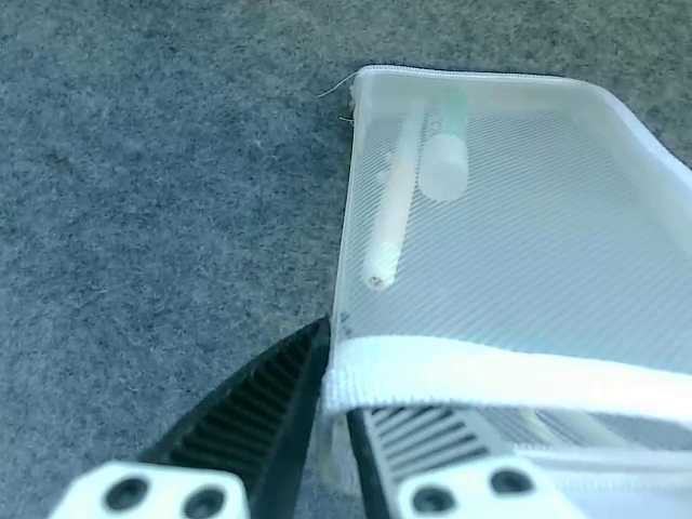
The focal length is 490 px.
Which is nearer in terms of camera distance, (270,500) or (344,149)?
(270,500)

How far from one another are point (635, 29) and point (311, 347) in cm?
33.7

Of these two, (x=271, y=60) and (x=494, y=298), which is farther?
(x=271, y=60)

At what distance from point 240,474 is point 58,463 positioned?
0.835 ft

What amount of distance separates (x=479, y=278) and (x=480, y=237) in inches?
0.83

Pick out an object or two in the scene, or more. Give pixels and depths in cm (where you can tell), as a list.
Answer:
- stiffer white band (486, 373)
- thin stick (391, 205): 24.9 cm
- stubby tube (443, 162): 26.3 cm

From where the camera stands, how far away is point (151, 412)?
0.923ft

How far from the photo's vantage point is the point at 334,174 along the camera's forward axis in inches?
12.23

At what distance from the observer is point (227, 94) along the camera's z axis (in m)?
0.325

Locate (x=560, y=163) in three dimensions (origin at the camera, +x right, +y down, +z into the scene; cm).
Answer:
(11.8, -5.0, 26.3)

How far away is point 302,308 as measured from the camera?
292mm

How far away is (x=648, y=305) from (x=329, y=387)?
198mm

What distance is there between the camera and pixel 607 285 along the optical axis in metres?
0.239

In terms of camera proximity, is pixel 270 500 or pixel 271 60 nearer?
pixel 270 500

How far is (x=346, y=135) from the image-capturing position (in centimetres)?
31.7

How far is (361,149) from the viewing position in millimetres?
283

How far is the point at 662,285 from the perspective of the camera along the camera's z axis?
0.239 m

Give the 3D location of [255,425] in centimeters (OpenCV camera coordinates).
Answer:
(-1.6, 3.2, 9.2)
